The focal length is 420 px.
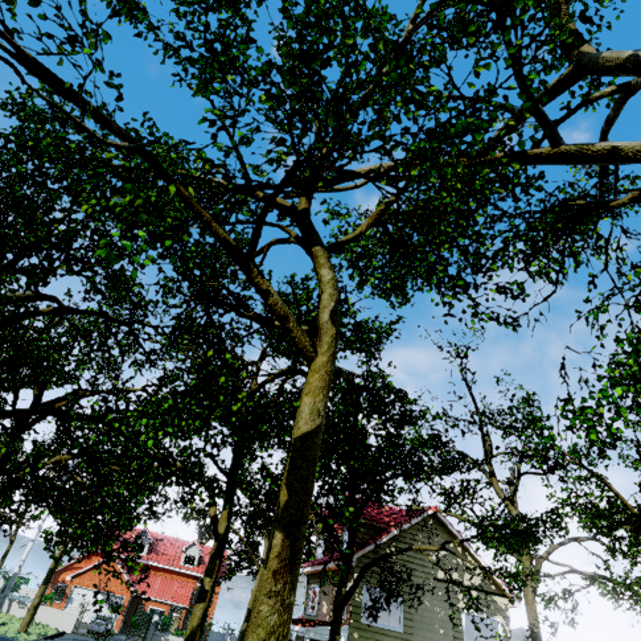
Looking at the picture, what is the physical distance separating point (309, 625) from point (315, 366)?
16306 mm

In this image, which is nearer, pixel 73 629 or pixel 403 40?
pixel 403 40

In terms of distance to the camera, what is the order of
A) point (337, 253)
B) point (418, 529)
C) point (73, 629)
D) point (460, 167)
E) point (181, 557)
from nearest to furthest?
point (460, 167) → point (418, 529) → point (337, 253) → point (73, 629) → point (181, 557)

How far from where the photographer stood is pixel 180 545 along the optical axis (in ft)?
183

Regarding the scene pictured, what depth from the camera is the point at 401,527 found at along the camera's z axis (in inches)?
854

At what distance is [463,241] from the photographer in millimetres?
13234

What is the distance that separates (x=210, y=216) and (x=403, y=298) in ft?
28.2

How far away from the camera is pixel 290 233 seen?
43.4 ft

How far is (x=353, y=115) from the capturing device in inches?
332

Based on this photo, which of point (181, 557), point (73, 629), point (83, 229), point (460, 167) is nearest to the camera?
point (460, 167)

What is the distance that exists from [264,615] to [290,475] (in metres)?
2.00

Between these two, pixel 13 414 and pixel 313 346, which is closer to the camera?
pixel 313 346

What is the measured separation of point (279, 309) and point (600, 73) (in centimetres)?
1197

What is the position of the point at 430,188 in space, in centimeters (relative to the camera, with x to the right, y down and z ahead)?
(338, -418, 1295)

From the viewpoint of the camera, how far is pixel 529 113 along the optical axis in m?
6.32

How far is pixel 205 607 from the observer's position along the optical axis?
64.0 feet

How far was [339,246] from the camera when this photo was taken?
1145cm

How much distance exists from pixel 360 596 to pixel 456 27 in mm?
22450

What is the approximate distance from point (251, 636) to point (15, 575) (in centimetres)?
2550

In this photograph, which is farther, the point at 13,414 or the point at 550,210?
the point at 550,210

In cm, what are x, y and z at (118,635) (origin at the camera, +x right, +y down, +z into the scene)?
(-1957, 2986, 4278)

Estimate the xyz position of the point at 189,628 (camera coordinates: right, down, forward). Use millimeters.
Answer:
(-5611, 12888, 18999)

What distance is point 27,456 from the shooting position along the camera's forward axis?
46.6 ft
